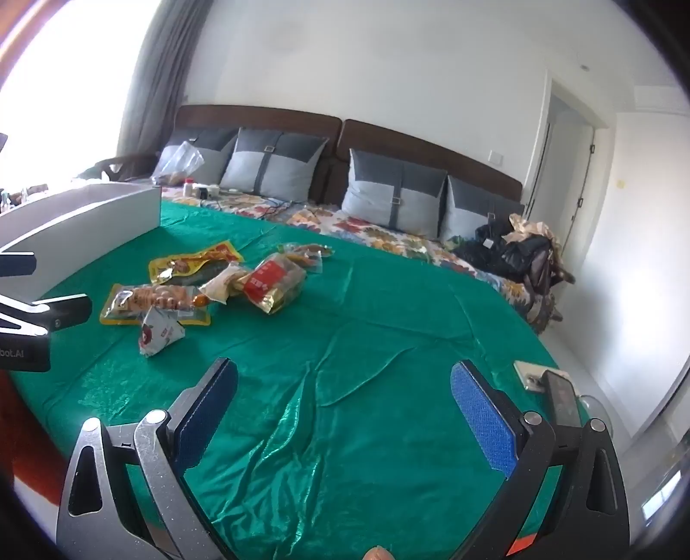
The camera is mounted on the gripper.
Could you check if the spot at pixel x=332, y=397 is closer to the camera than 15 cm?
nope

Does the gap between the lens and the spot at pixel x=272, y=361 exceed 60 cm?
nope

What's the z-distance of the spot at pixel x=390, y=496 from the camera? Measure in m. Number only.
0.164

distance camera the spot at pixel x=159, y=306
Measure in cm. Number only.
27.1

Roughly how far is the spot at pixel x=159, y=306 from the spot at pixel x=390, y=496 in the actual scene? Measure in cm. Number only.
31.9

